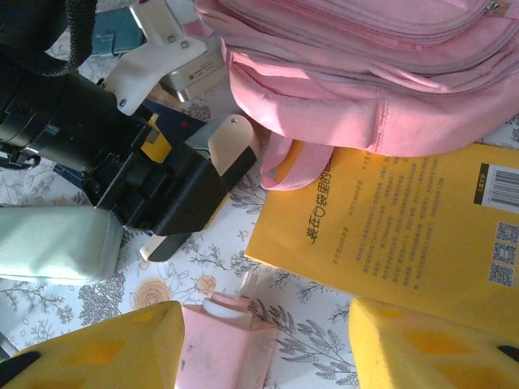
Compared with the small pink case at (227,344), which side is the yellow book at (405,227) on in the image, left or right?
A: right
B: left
A: right
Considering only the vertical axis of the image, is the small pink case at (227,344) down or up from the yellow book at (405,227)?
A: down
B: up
A: down
